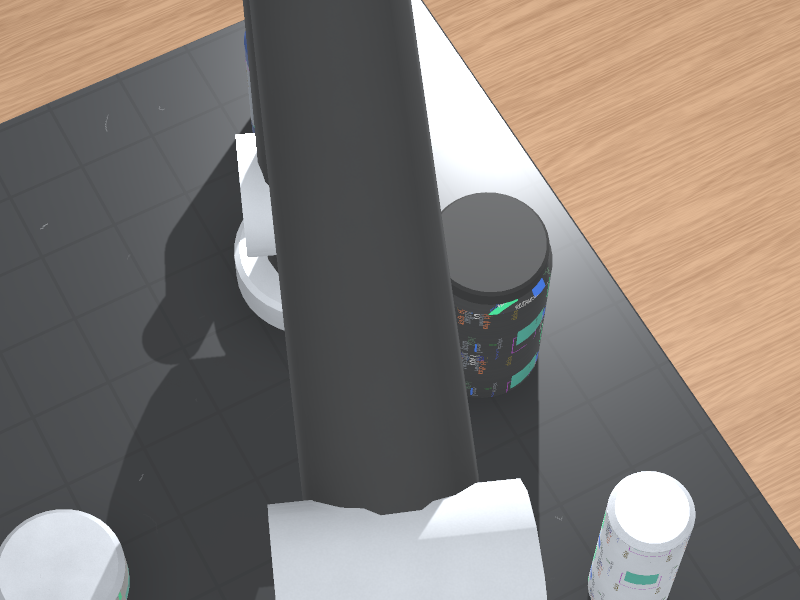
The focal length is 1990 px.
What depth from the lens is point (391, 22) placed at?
75.9cm

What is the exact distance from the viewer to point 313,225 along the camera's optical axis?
72.4 centimetres

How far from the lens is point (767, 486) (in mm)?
2321

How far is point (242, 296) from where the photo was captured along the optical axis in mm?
1417

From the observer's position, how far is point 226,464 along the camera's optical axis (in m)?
1.353

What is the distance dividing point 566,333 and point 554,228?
8.7 centimetres

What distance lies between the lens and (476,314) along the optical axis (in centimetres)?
127.0

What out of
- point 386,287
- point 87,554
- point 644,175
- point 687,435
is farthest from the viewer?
point 644,175

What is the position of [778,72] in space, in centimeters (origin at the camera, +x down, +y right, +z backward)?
(-29.8, 49.6, -260.7)

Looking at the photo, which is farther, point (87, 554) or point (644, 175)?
point (644, 175)

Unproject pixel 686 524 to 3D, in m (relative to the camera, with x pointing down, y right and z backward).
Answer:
(0.134, 0.171, -1.191)

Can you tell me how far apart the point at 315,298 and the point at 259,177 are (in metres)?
0.584

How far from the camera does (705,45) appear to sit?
262.7cm

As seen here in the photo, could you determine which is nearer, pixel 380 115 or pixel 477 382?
pixel 380 115

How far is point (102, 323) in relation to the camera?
4.608 ft

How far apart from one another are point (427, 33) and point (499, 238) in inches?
12.18

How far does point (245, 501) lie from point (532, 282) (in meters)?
0.251

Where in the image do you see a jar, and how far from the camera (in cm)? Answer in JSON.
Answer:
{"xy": [497, 288], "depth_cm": 125.5}
